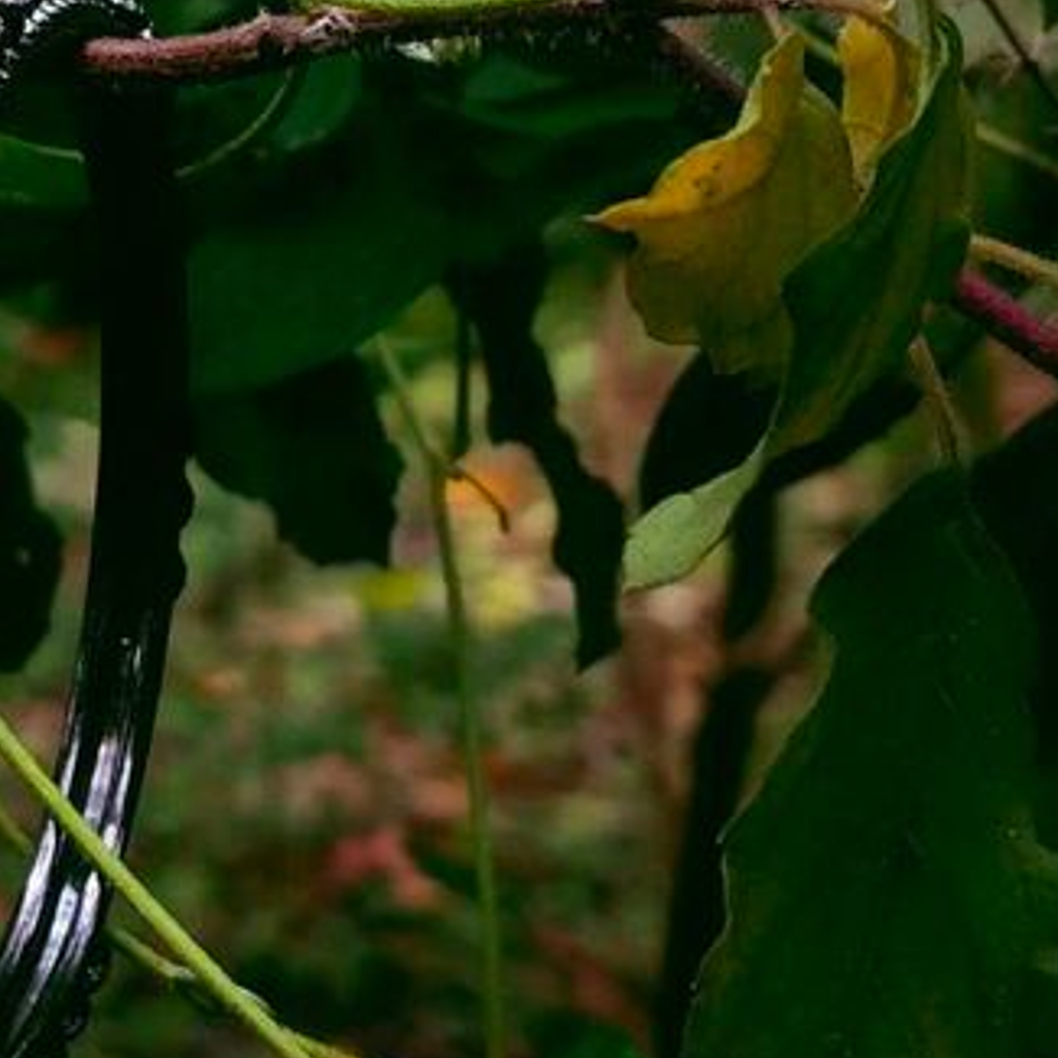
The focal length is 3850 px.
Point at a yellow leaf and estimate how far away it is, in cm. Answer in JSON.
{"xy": [740, 219], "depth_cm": 21.1}
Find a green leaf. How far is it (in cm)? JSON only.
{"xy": [883, 900], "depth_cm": 21.4}
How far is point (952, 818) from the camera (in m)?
0.215
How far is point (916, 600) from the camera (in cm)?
21.9
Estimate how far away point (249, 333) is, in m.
0.275
